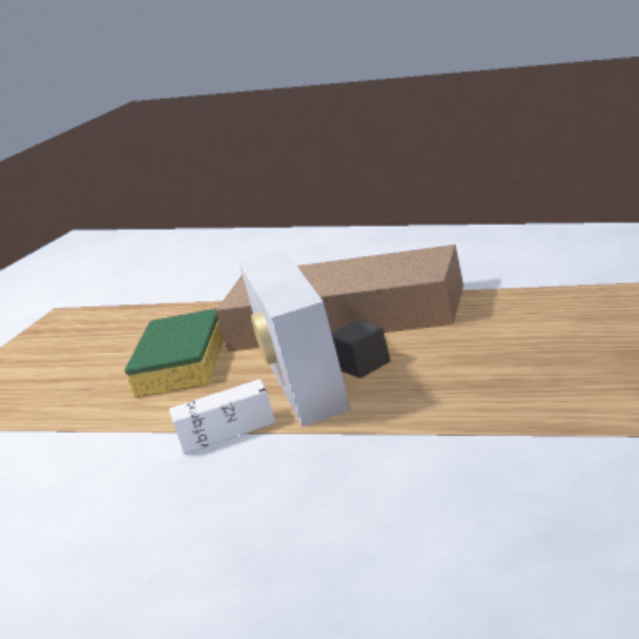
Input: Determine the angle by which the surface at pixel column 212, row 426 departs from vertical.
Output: 0°
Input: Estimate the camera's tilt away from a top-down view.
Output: 68°
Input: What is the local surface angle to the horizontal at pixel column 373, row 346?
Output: 90°
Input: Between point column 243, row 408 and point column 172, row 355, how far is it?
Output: 0.13 metres
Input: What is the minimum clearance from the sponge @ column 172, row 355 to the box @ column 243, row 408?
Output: 0.08 metres
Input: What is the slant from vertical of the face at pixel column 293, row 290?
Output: 90°
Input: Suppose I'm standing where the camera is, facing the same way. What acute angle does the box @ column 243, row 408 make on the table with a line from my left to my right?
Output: 14°
